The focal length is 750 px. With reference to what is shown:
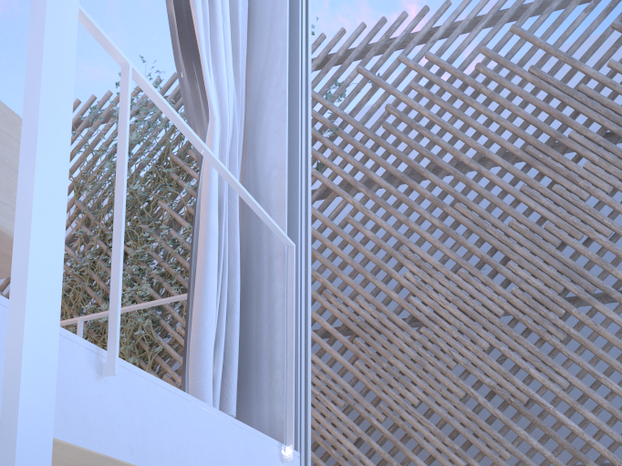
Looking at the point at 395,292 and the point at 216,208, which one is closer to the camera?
the point at 216,208

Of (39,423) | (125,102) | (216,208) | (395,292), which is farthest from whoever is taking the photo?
(395,292)

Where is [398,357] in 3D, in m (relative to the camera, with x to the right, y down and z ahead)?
(0.42, 0.57, 3.62)

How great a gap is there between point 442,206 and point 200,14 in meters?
2.13

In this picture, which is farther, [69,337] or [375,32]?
[375,32]

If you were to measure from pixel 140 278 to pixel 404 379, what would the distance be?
162 centimetres

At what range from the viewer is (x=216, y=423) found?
1.42 meters

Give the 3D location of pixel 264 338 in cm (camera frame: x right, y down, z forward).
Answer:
(-11, 24, 184)

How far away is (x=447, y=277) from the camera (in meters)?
3.76

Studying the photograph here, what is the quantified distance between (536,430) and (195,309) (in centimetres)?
326

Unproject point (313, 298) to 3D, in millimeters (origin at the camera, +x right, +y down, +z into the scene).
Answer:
(13, 325, 3964)

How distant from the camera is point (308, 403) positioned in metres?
1.87

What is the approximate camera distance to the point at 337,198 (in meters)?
5.70

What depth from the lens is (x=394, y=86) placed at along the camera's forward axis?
4.40 meters

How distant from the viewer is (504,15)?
439cm

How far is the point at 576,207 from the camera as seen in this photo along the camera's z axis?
3714 mm

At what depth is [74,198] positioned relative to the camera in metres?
4.76

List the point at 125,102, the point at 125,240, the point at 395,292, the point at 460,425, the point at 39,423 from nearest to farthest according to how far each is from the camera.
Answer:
the point at 39,423 → the point at 125,102 → the point at 460,425 → the point at 395,292 → the point at 125,240

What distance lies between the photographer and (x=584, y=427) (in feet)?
10.7

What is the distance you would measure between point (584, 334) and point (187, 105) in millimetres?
3125

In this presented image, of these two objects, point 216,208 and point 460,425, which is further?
point 460,425

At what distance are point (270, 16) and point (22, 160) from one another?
6.74 ft

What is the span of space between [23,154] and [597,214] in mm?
3649
